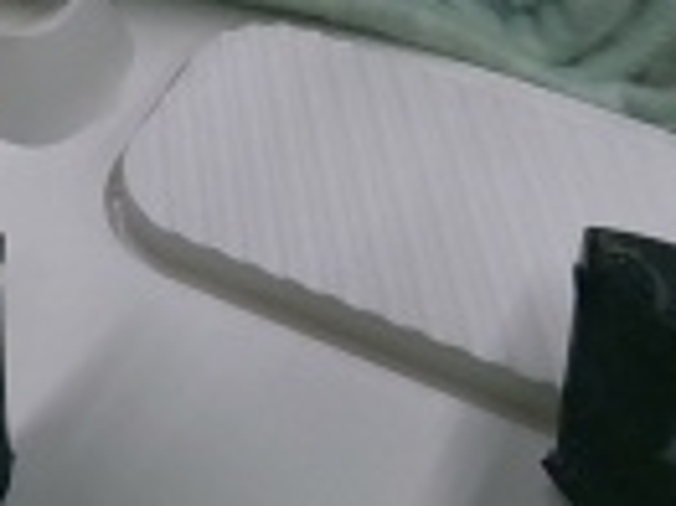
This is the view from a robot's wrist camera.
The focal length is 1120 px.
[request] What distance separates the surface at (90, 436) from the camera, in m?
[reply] Its depth is about 0.100 m.
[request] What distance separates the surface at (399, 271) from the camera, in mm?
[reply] Roughly 121 mm from the viewpoint.
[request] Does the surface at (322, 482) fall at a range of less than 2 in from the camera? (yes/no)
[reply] no
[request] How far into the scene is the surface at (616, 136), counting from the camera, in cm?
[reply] 13.8 cm or so.
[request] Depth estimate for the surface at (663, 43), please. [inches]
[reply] Roughly 6.2 in from the viewpoint.
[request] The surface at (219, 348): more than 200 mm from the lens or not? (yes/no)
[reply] no
